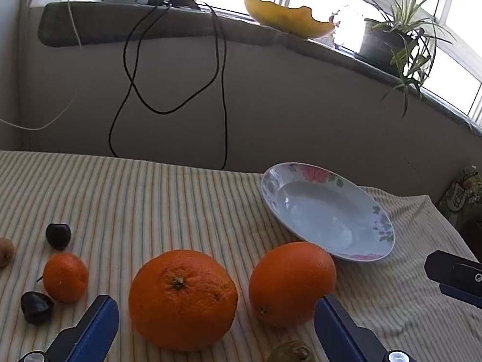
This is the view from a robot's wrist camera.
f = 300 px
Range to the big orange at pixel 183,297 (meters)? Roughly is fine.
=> ~0.17 meters
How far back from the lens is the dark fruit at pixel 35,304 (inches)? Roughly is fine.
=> ~7 inches
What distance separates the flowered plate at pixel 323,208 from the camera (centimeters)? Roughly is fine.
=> ~37 centimeters
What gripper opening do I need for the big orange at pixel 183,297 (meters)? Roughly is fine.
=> ~0.07 meters
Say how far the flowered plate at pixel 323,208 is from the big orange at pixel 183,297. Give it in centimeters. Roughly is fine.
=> ~26 centimeters
